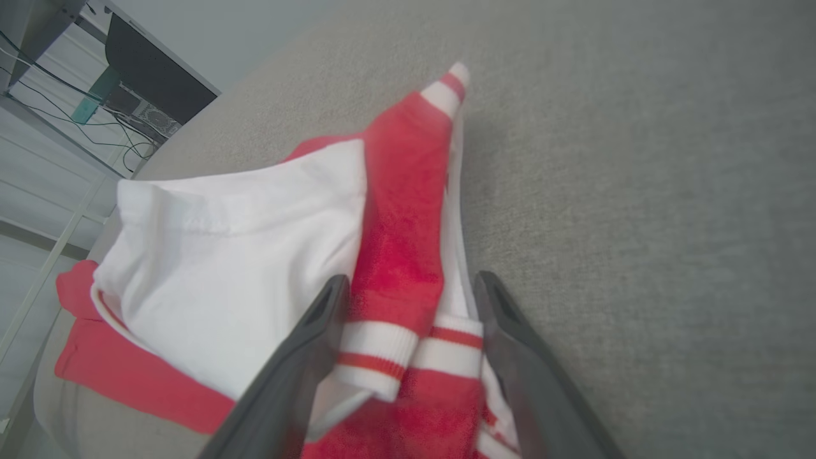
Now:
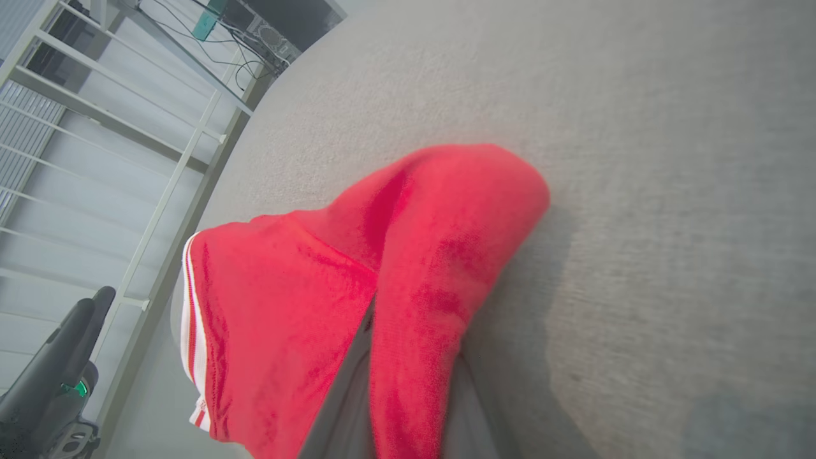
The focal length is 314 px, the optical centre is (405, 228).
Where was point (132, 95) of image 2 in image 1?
[0, 184]
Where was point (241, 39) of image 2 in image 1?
[127, 122]
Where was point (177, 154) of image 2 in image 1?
[51, 242]
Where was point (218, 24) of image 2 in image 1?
[100, 109]
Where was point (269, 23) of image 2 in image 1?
[156, 107]
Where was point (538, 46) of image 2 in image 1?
[296, 104]
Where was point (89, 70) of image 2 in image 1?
out of view
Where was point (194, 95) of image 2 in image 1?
[73, 179]
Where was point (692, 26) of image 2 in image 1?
[346, 85]
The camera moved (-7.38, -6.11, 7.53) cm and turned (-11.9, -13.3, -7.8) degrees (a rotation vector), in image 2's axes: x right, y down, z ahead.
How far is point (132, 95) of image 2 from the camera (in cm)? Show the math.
In image 1: (0, 184)
Lens distortion: too large to triangulate
Depth ≈ 124.3 cm
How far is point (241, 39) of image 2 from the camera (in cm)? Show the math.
In image 1: (127, 122)
Lens distortion: too large to triangulate
Depth ≈ 101.5 cm
